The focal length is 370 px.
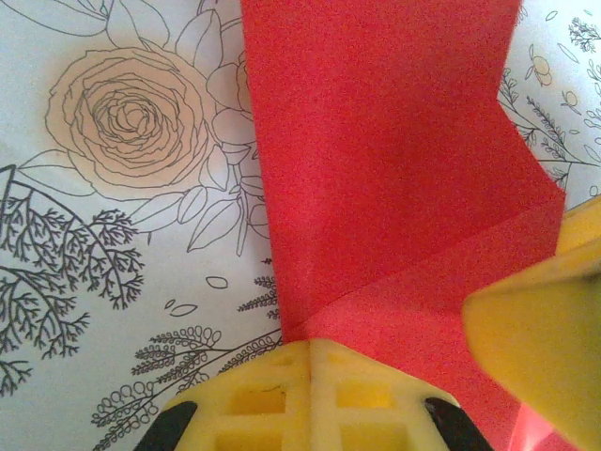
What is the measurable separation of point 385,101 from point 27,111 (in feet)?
0.310

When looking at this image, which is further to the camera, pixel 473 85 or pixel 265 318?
pixel 473 85

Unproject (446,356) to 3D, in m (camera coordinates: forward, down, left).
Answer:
(0.106, 0.038, -0.042)

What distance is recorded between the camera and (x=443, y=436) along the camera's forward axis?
0.177 ft

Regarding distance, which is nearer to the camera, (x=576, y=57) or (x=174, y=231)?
(x=174, y=231)

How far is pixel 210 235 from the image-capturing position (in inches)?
3.70

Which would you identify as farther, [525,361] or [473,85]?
[473,85]

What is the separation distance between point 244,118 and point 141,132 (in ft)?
0.090

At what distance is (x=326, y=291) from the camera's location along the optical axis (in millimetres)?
99

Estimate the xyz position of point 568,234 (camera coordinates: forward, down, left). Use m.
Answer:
(0.110, 0.003, -0.081)

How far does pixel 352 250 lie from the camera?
0.103 metres

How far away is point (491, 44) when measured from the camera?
0.134 meters

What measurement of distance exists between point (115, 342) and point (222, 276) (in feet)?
0.092

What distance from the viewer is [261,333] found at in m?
0.094

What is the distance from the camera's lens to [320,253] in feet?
0.327

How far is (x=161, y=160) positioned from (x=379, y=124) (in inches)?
2.50

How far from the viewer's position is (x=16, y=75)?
8.5cm

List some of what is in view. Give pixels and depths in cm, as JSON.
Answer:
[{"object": "paper", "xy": [376, 160], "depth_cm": 10.9}]
